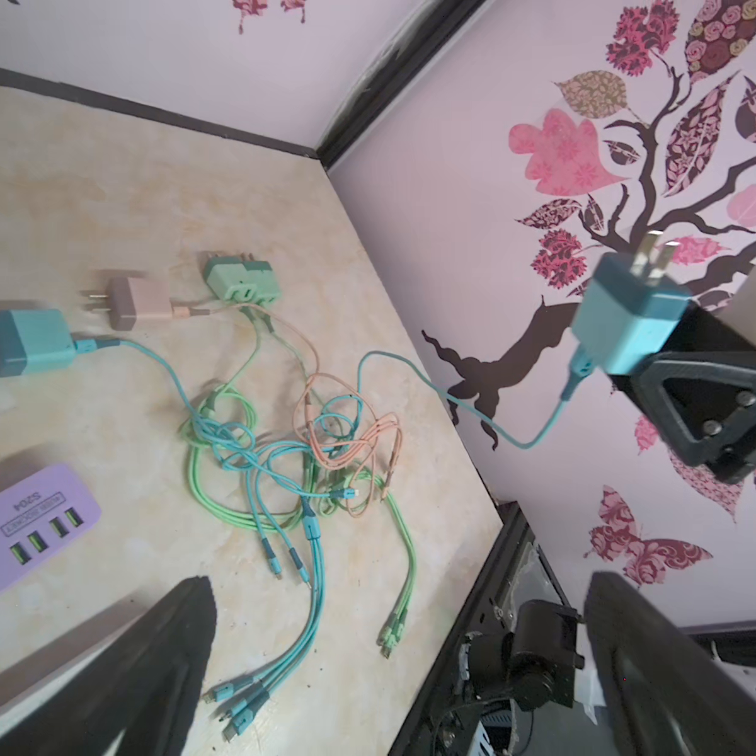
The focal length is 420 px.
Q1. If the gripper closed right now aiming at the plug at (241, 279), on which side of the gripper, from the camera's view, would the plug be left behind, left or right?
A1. Left

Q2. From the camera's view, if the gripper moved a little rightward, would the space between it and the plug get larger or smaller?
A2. Larger

